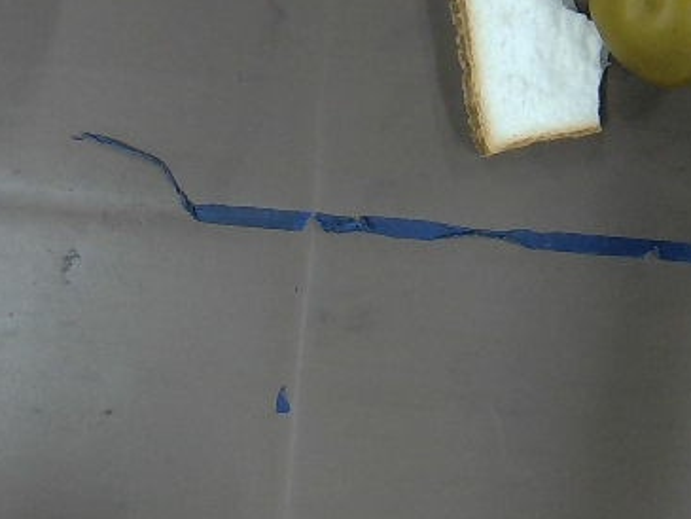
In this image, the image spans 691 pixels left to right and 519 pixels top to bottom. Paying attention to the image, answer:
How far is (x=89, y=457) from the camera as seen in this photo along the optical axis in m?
0.46

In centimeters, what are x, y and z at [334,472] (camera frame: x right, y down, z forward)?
(-0.6, 11.3, 46.6)

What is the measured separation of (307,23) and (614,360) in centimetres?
23.2

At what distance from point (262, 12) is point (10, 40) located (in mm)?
125

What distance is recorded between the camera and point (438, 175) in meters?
0.45

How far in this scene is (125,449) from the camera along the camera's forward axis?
18.01 inches

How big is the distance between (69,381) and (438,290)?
19.8 centimetres

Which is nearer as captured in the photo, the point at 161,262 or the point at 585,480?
the point at 161,262

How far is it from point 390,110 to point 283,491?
20.6cm

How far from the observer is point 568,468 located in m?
0.47

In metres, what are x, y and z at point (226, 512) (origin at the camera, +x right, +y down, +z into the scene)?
(-0.064, 0.136, 0.465)

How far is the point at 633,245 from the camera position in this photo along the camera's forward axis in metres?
0.46

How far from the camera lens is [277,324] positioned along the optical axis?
1.489 feet

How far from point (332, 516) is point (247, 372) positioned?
9.1 cm

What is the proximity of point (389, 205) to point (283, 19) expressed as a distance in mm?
105

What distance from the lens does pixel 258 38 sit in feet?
1.43

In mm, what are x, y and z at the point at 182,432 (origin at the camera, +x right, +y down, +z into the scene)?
(-86, 92, 458)

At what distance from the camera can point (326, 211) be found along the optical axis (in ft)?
1.47

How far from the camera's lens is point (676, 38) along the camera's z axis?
40.5cm

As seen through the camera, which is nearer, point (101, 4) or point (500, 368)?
point (101, 4)
